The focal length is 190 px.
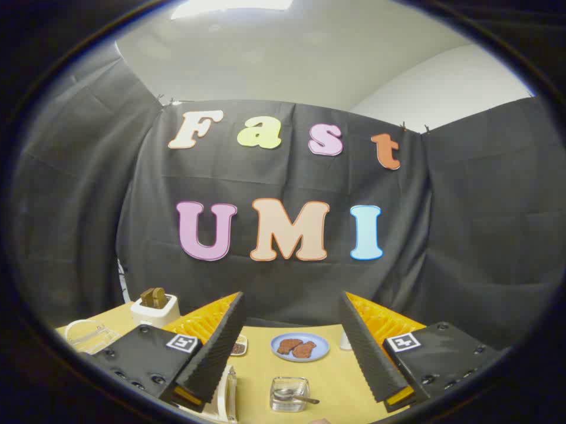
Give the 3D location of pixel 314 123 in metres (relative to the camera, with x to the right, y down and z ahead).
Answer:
(0.175, -0.598, 1.010)

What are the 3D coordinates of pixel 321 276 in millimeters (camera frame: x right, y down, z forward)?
(174, 339, 827)

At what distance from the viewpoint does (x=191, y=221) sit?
2.763ft

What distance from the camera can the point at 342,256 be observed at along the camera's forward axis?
0.850 m

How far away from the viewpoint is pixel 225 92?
189.1cm

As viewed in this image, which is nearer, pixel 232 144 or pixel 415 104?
pixel 232 144

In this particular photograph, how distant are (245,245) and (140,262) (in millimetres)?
599

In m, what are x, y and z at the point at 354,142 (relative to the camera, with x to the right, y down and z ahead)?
(0.404, -0.463, 0.994)

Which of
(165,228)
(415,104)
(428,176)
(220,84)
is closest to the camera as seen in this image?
(165,228)

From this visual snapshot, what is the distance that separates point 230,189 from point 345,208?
56.1 centimetres

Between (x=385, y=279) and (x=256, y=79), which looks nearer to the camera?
(x=385, y=279)

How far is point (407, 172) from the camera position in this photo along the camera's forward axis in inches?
38.24

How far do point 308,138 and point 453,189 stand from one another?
2.882 ft

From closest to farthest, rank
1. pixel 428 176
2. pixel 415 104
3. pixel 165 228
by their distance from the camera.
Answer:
pixel 165 228 → pixel 428 176 → pixel 415 104

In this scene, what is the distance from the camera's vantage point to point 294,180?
0.920 metres

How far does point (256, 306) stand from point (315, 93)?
2.642m

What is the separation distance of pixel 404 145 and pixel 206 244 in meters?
1.350

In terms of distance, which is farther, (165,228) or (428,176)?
(428,176)

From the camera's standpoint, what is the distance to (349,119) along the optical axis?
1038 mm

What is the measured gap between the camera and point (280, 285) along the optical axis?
813mm

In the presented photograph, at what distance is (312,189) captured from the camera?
2.997ft

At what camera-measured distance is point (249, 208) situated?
2.873 feet

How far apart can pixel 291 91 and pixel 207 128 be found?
1.672 meters
